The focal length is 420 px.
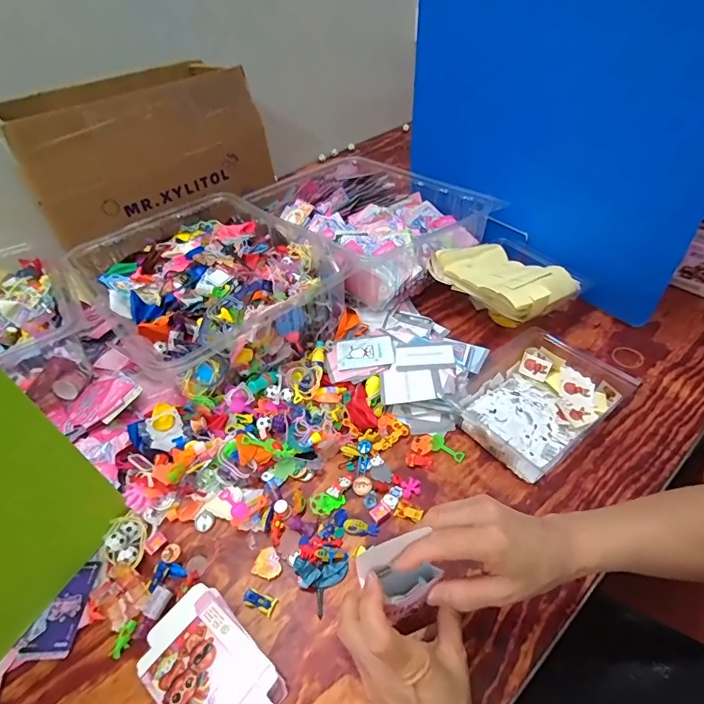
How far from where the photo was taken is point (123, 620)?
449 mm

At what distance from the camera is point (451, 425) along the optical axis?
1.953 feet

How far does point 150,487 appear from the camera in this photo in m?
0.526

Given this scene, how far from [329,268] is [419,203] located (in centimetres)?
33.7

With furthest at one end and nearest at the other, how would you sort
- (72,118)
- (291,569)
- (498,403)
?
(72,118) > (498,403) > (291,569)

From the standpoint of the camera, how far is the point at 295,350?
68.4 centimetres

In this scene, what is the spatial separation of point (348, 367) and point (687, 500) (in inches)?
16.99

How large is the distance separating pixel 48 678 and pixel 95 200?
2.526 ft

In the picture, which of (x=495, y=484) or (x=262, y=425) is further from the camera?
(x=262, y=425)

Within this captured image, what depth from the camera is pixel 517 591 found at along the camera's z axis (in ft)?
1.048

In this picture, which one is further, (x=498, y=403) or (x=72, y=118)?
(x=72, y=118)

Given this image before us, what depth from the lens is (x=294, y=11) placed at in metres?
1.231

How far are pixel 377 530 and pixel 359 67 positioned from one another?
1.367m

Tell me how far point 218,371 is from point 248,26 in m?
1.281

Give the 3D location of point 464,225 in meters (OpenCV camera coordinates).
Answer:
(0.232, -0.261, 0.874)

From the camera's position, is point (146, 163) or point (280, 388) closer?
point (280, 388)

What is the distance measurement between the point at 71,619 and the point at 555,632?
503 millimetres

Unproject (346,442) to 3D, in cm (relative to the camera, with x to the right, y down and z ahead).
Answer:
(-0.7, 12.4, 58.3)

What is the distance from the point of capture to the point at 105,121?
78.1cm

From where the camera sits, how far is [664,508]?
35.2 centimetres

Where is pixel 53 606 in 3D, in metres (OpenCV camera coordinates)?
(-0.328, 0.280, 0.466)

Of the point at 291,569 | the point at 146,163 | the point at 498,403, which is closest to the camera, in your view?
the point at 291,569

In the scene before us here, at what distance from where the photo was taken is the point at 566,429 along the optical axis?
1.814 ft
